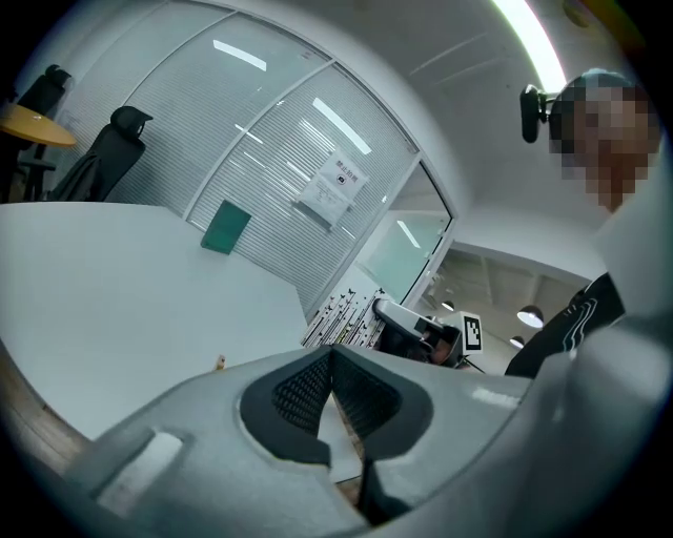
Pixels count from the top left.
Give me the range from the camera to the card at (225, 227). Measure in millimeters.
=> Along the camera's viewing axis, the card at (225, 227) is 690 mm out.
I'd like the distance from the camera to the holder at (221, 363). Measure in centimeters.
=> The range from the camera to the holder at (221, 363) is 21.0 cm.
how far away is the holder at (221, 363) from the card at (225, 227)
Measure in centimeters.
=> The segment joining the card at (225, 227) and the holder at (221, 363) has a length of 69.6 cm.
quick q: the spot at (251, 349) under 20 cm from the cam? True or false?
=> false
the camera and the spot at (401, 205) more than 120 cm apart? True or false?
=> true
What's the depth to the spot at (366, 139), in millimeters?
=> Seen from the camera, the spot at (366, 139) lies at a depth of 1044 mm.
